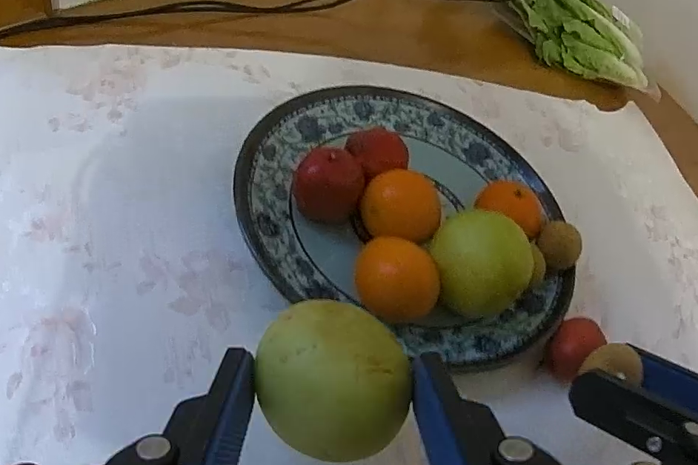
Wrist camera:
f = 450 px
If a cover slid in from the right edge of the image, would the kiwi at pixel column 560, row 242 be hidden after or before the large green fruit at pixel column 330, row 369?
(A) before
(B) after
=> A
If crop_x is updated from the large green fruit at pixel column 330, row 369's center x to the kiwi at pixel column 560, row 242's center x, does the crop move toward the right or left?
(A) left
(B) right
=> B
